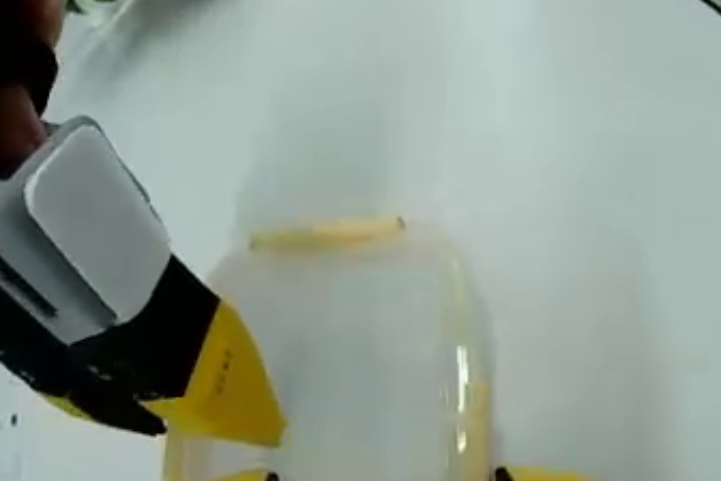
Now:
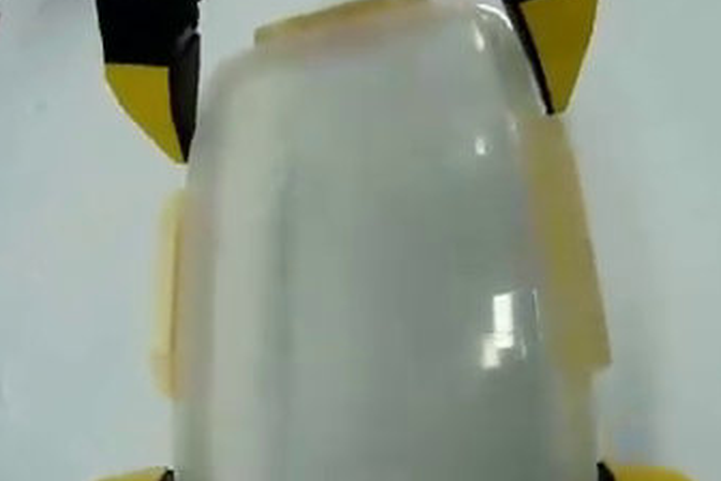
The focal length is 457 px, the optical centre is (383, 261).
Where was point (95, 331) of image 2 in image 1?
[109, 446]
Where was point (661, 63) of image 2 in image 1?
[633, 251]
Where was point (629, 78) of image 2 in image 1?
[597, 271]
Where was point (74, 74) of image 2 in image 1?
hidden
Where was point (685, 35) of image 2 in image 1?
[664, 214]
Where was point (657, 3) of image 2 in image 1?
[641, 176]
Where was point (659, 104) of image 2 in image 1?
[623, 299]
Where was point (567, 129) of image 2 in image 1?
[526, 330]
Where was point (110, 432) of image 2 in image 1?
out of view
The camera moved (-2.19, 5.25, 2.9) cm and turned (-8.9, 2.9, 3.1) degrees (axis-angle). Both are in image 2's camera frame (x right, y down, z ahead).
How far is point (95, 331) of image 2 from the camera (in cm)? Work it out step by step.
Match in image 1: (109, 446)
Lens distortion: too large to triangulate
Estimated depth ≈ 21.7 cm
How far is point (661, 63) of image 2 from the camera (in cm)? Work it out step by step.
Match in image 1: (633, 251)
Lens distortion: too large to triangulate
Estimated depth ≈ 17.5 cm
